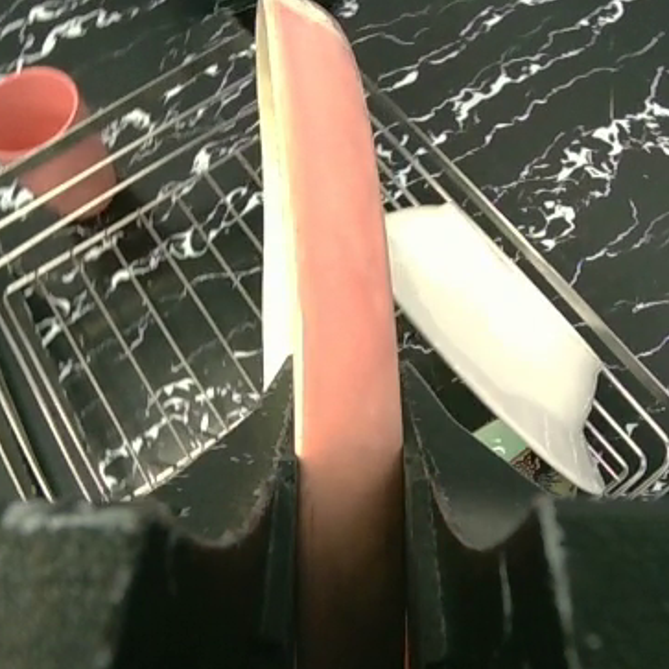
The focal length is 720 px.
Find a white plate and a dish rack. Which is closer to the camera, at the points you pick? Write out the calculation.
White plate: at (459, 290), depth ≈ 32.5 cm
Dish rack: at (104, 336), depth ≈ 54.2 cm
Compare the depths: 32.5 < 54.2
Answer: white plate
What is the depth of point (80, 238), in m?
0.58
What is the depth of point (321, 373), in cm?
9.7
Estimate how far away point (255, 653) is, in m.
0.06
